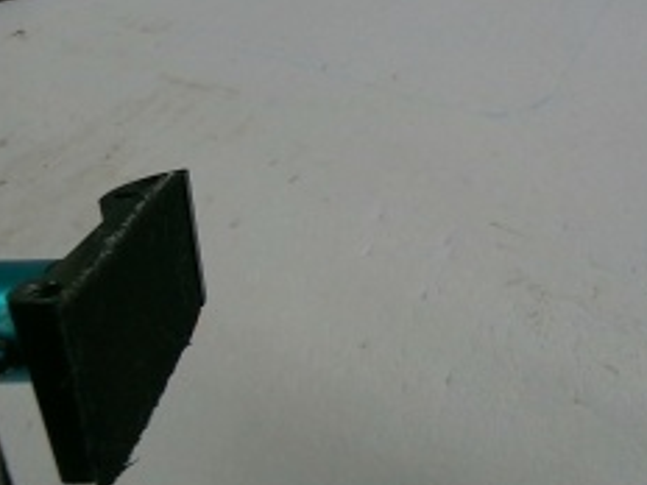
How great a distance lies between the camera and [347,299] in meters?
0.21

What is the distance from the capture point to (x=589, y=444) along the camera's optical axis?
0.530ft

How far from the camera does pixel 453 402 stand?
0.576 feet

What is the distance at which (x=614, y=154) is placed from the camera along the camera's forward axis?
0.801ft

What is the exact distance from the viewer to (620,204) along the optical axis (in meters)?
0.22

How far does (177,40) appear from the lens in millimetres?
347

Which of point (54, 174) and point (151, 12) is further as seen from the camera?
point (151, 12)

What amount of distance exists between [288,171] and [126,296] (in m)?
0.18

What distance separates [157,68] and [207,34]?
0.04m

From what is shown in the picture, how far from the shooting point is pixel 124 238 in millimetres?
87

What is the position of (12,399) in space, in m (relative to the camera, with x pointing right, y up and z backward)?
(-0.094, -0.048, -0.194)

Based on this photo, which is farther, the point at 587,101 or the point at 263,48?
the point at 263,48

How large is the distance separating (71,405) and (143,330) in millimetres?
18

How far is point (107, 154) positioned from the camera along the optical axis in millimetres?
278

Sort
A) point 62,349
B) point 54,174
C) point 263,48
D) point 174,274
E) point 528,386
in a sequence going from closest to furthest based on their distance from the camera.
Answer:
1. point 62,349
2. point 174,274
3. point 528,386
4. point 54,174
5. point 263,48

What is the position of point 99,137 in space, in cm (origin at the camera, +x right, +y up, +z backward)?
(-10.2, 4.8, -28.7)

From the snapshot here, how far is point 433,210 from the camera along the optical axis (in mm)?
232

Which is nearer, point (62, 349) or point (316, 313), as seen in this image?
point (62, 349)

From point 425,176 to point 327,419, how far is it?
0.367 ft

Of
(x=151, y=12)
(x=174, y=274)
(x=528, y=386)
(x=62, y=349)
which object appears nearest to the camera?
(x=62, y=349)

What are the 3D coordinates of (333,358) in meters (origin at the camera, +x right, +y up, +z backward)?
(0.004, -0.036, -0.191)

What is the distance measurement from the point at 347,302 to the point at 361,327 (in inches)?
0.44

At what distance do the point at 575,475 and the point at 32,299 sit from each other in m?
0.14
